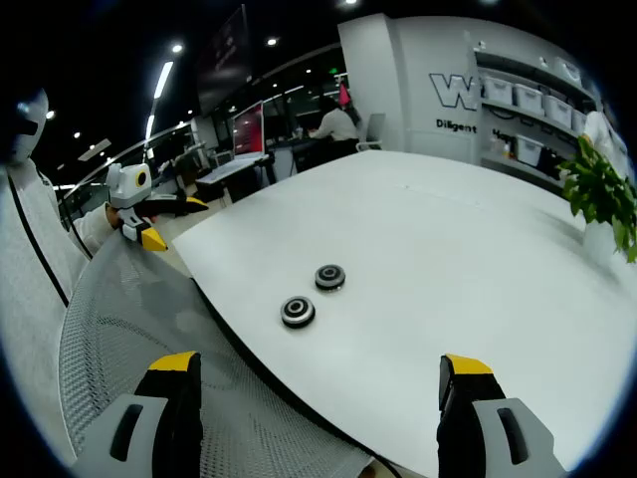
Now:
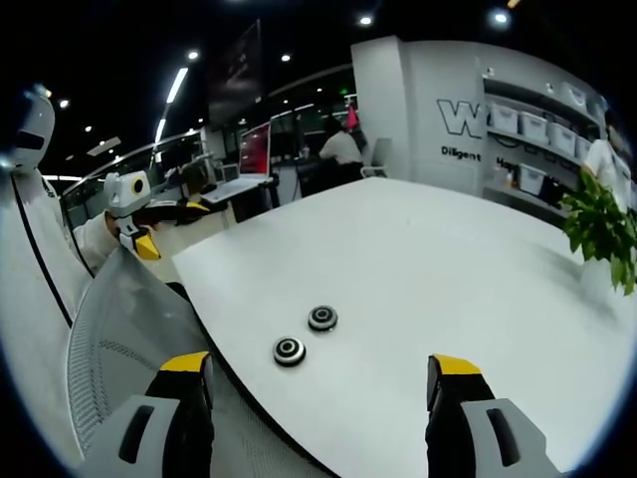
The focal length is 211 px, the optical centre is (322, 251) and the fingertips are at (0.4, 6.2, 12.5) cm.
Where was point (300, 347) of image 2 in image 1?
[308, 307]
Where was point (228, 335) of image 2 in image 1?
[231, 305]
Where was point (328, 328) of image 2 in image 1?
[336, 286]
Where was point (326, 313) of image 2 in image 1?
[334, 271]
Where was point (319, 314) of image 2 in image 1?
[327, 272]
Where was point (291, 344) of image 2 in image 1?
[299, 303]
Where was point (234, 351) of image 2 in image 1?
[239, 318]
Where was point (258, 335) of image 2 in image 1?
[263, 300]
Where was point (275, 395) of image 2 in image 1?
[285, 361]
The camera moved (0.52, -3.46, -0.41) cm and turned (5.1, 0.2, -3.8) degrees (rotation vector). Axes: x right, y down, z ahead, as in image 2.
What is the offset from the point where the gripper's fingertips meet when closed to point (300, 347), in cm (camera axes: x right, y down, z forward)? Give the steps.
In image 1: (308, 307)
Lens distortion: too large to triangulate
Estimated depth ≈ 25.2 cm
Right of the camera ≈ -2.9 cm
Down from the camera ≈ 12.5 cm
Offset = (right, down, depth) − fingertips = (-2.9, 12.5, 25.2) − (0.4, 6.2, 12.5) = (-3.3, 6.3, 12.7) cm
If I closed now, would that point be between the fingertips? no
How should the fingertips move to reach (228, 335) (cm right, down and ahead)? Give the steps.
In image 1: (231, 305)
Lens distortion: too large to triangulate
Estimated depth ≈ 29.2 cm
Right of the camera ≈ -14.9 cm
Down from the camera ≈ 13.3 cm
Offset = (right, down, depth) − fingertips = (-14.9, 13.3, 29.2) − (0.4, 6.2, 12.5) = (-15.3, 7.1, 16.7) cm
If I closed now, would that point be between the fingertips? no
